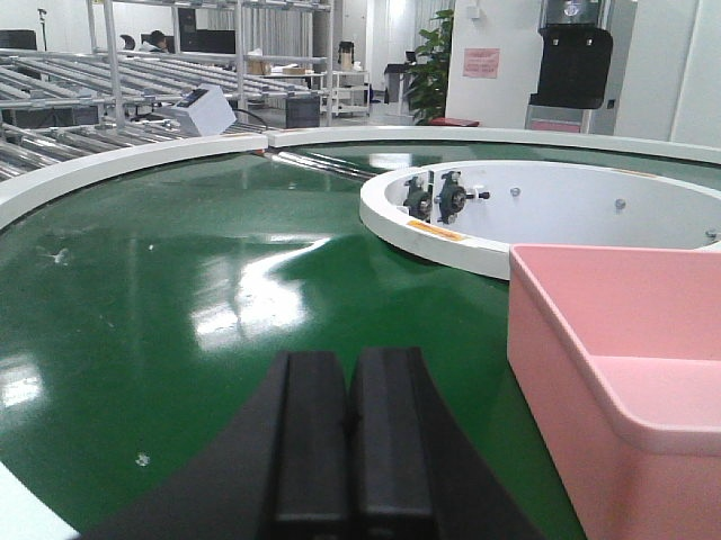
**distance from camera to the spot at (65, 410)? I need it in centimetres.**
Close to 38.5 cm.

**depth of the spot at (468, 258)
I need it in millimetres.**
Around 633 mm.

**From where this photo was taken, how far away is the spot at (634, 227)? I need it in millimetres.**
It's 1038 mm away.

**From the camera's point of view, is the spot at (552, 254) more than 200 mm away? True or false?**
True.

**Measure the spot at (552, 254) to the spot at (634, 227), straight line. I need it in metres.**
About 0.692 m.

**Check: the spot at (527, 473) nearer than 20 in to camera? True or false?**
True.

